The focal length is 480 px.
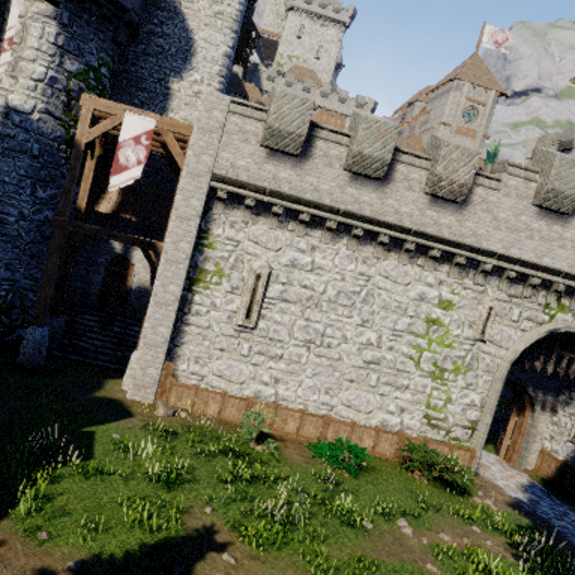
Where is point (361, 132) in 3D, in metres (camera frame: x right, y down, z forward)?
(2.33, -5.12, 16.56)

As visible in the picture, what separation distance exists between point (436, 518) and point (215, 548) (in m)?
7.93

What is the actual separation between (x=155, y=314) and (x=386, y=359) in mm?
8751

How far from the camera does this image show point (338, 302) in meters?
18.0

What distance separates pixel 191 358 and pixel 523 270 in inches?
492

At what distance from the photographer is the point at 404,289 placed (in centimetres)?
1857

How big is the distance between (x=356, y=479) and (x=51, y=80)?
1790 cm

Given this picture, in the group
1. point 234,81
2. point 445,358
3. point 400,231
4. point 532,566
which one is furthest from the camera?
point 234,81

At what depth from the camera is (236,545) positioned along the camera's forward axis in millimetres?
10029

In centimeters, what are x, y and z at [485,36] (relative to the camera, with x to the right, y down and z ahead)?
(2414, -3130, 6494)

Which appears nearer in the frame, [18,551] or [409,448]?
[18,551]

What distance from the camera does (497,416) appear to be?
28.4m

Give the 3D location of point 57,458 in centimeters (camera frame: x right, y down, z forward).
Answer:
(-547, 408, 1070)

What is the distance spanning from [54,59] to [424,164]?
1406 centimetres

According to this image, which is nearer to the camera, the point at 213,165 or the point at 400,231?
the point at 213,165

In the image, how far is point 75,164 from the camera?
15892 millimetres

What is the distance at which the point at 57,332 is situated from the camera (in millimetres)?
18523

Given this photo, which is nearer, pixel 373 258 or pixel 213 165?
pixel 213 165

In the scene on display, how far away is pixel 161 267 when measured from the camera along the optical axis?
15.9 meters

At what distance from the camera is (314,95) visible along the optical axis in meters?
78.3

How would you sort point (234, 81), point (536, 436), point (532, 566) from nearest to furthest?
point (532, 566), point (536, 436), point (234, 81)

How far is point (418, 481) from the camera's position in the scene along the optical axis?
17539 mm

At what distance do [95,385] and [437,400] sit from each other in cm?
1282
